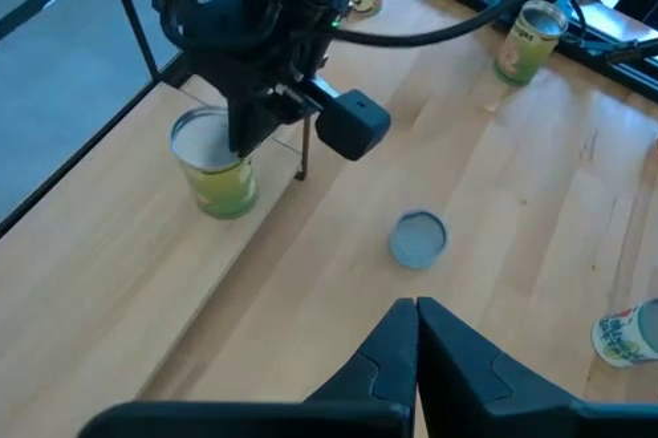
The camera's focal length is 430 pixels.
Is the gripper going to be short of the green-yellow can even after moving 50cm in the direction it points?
no
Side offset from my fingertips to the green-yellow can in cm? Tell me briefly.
For the green-yellow can: 14.5cm left.
